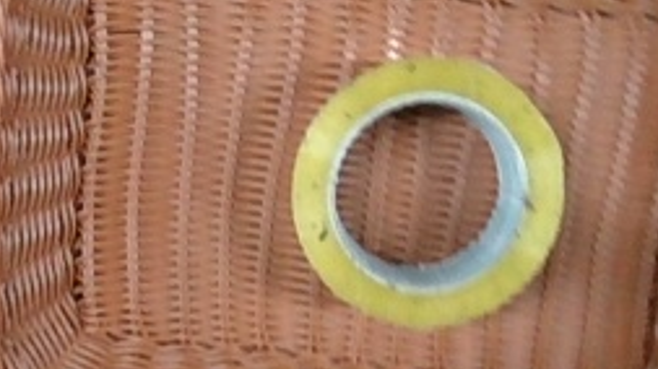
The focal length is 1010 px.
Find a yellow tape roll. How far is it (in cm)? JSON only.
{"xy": [466, 284], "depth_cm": 42.6}
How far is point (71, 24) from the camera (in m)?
0.446
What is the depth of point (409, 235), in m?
0.473
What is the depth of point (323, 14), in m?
0.456
